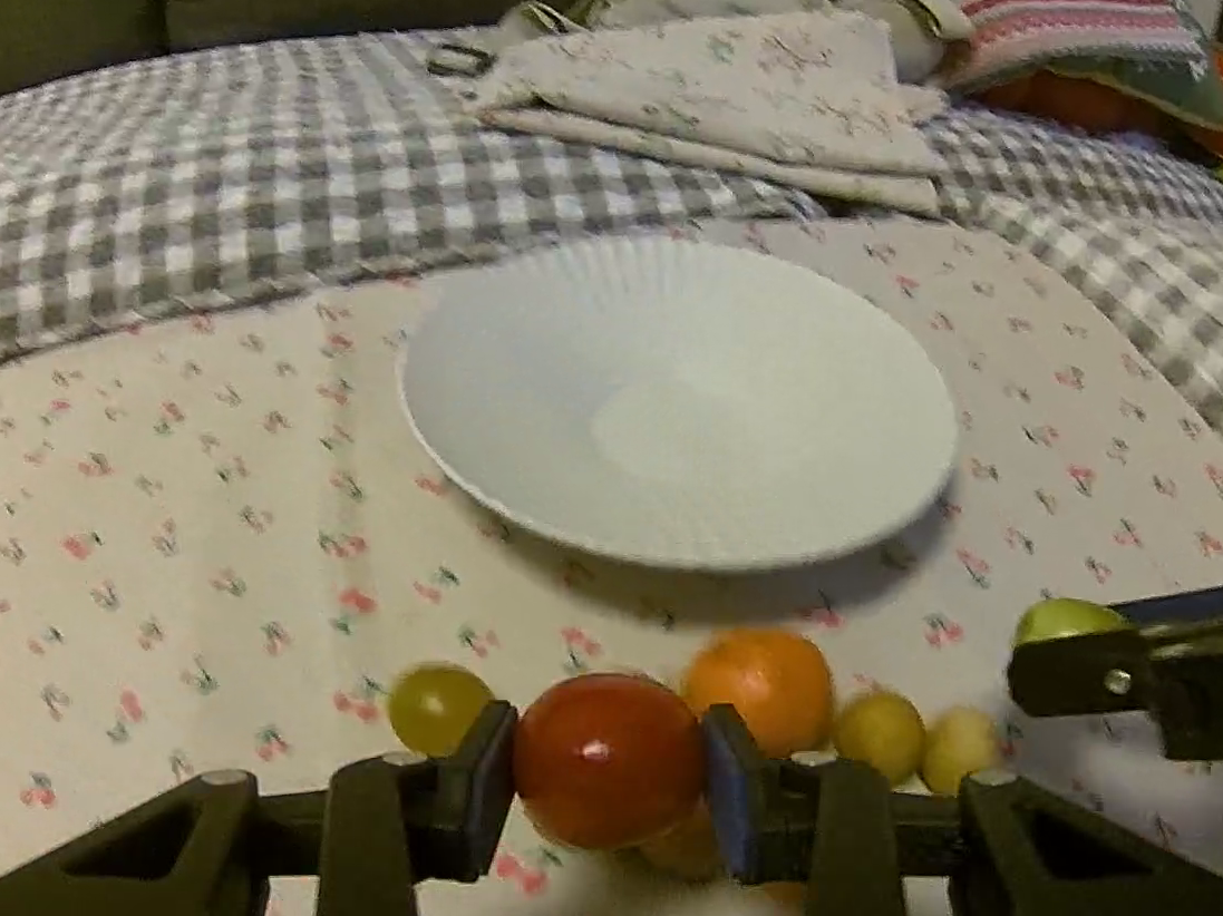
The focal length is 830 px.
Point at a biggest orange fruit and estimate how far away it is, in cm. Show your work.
Position in the image: (774, 674)
Opposite edges: (702, 649), (831, 721)
Size in the image = √((831 − 702)² + (721 − 649)²) = 148 px
Actual size ≈ 4.1 cm
Distance = focal length × actual size / size in the image = 830 × 4.1 / 148 = 23.0 cm
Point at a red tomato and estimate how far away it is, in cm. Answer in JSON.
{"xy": [607, 760], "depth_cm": 13.3}
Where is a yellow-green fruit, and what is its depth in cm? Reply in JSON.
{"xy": [879, 730], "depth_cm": 22.2}
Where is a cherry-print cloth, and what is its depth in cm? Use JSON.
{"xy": [42, 588], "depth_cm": 26.6}
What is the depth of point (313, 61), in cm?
64.3
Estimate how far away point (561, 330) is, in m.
0.36
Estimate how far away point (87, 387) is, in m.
0.36
